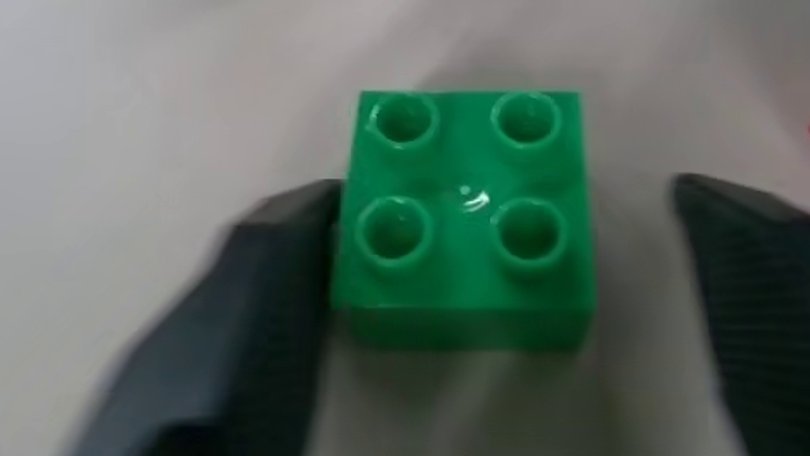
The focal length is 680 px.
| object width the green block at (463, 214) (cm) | 3 |
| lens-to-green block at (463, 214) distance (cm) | 9 |
